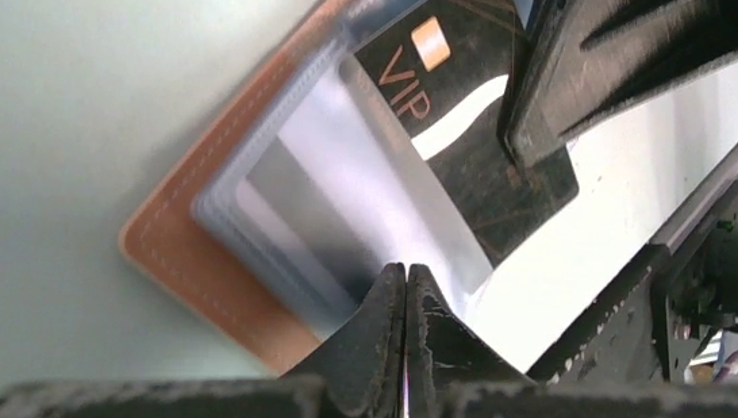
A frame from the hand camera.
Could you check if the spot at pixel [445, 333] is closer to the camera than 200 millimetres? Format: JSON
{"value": true}
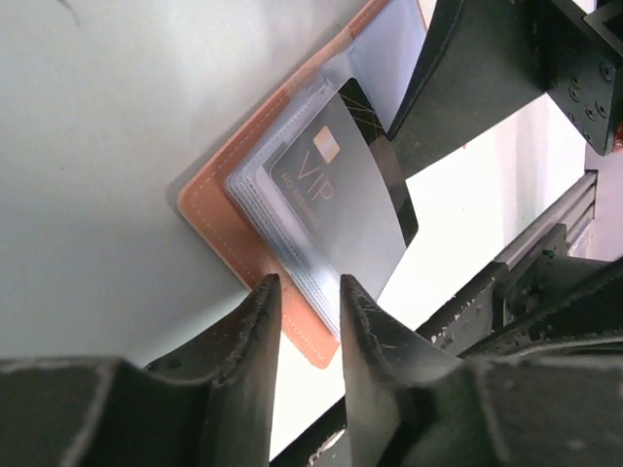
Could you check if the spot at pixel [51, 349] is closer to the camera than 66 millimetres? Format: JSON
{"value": false}
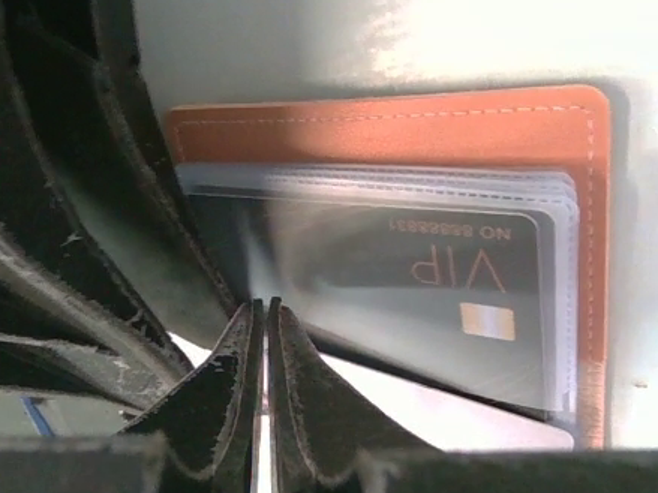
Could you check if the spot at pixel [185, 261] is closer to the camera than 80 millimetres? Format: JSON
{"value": false}
